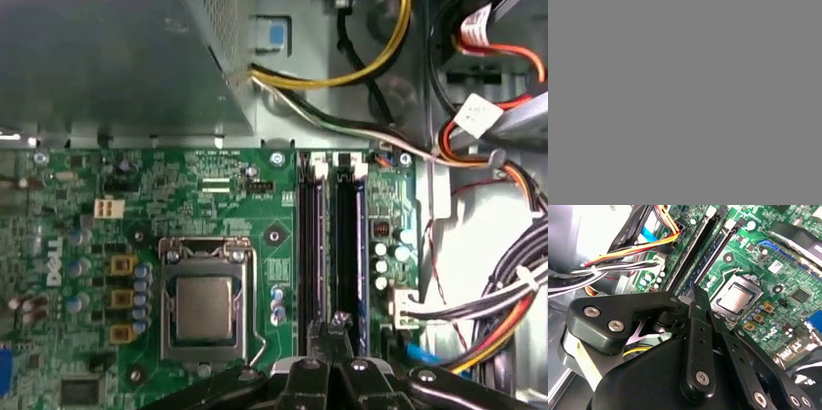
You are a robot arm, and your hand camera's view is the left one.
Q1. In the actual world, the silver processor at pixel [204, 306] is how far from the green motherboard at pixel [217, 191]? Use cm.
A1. 6.3

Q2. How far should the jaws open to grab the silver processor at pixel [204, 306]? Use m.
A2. 0.030

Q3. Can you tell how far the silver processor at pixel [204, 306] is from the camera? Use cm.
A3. 20.7

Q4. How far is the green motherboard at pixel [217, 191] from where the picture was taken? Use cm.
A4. 21.8

